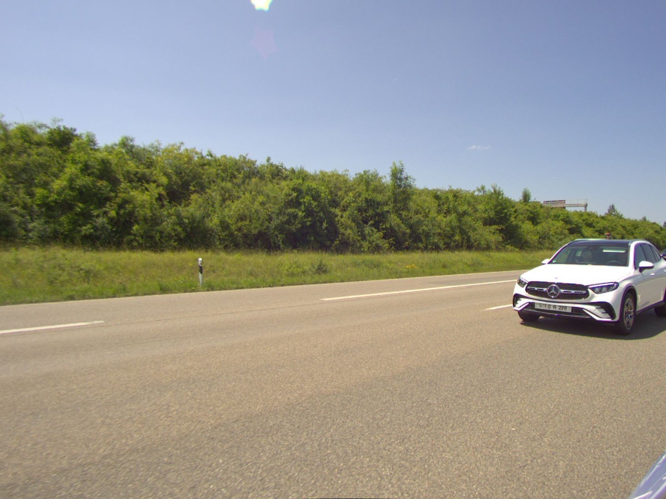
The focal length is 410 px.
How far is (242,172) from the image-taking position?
28.0 meters

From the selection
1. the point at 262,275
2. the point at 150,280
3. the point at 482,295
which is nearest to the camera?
the point at 482,295

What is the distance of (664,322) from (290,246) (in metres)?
19.0

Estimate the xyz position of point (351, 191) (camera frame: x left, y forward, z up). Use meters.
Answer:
(-1.42, 30.96, 4.15)

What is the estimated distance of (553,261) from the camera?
28.4ft

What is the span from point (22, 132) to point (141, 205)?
7.32 metres

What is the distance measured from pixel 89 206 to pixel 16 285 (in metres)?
6.22

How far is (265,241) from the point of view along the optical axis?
24706mm

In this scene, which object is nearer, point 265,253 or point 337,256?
point 265,253

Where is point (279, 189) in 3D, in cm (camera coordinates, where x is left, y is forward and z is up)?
(340, 2665, 370)

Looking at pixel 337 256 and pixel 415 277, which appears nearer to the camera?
pixel 415 277

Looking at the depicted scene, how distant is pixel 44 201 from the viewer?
18508 millimetres

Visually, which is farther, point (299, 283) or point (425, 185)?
point (425, 185)

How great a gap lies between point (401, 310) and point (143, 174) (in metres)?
19.2

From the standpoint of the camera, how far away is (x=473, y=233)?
3593 centimetres

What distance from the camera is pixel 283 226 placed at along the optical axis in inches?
974

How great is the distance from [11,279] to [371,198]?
2209cm

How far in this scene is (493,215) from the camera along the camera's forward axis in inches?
1582

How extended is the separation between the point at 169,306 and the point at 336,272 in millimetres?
10925

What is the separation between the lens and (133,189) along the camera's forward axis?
23530mm

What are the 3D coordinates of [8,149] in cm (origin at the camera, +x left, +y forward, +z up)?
(1500, 1968, 444)

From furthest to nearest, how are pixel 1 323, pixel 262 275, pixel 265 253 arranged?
pixel 265 253
pixel 262 275
pixel 1 323

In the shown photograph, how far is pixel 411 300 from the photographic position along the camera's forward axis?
1112 cm
